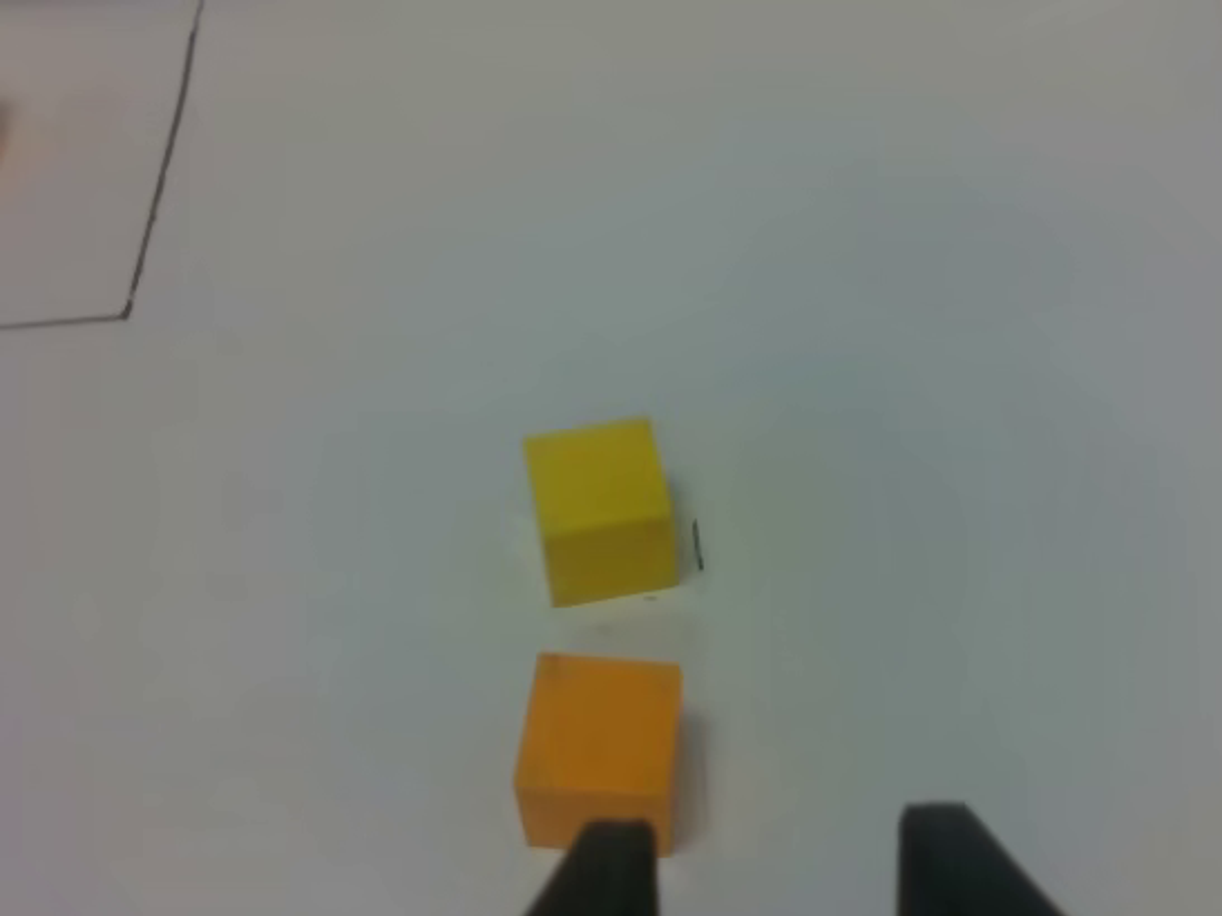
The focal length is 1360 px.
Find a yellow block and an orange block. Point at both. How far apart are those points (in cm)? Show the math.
Yellow block: pixel (597, 508), depth ≈ 40.9 cm
Orange block: pixel (597, 751), depth ≈ 36.1 cm
Gap across the image ≈ 6.6 cm
Depth gap = 40.9 − 36.1 = 4.8 cm
Straight-line distance = √(gap across the image² + depth gap²) = √(6.6² + 4.8²) = 8.2 cm
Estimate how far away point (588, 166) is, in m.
0.574
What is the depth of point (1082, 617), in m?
0.435
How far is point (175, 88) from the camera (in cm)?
60.1
